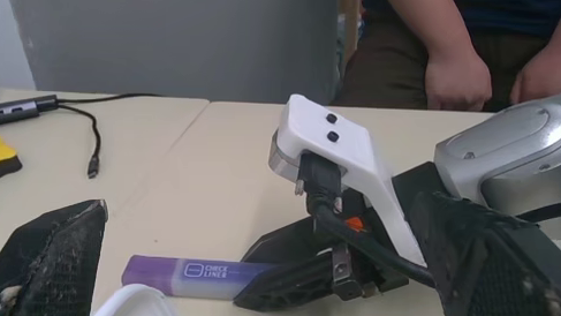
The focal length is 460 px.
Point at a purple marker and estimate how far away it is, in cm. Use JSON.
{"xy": [174, 276], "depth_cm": 29.1}
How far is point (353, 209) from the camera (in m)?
0.227
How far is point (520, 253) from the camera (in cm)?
6.8
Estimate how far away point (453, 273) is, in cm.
8.4
